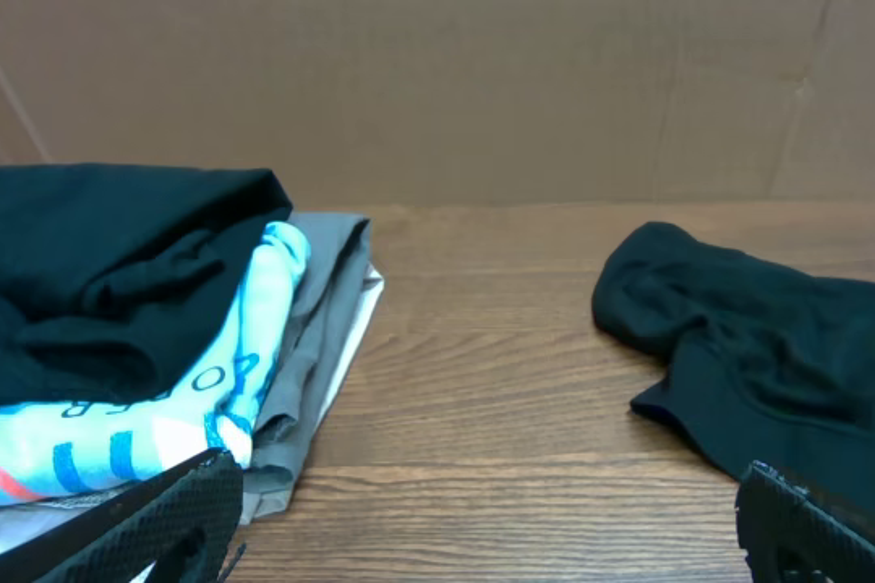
The side offset from the fingertips to the black fabric at (115, 243) works out to 196 mm left.
The black fabric at (115, 243) has a depth from the camera of 270 mm.
